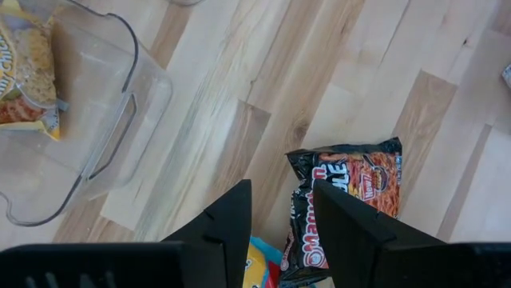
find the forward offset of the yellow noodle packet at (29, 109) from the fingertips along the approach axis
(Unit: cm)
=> 15.2 centimetres more.
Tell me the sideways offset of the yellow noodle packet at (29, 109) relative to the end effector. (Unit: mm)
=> Close to 236 millimetres to the left.
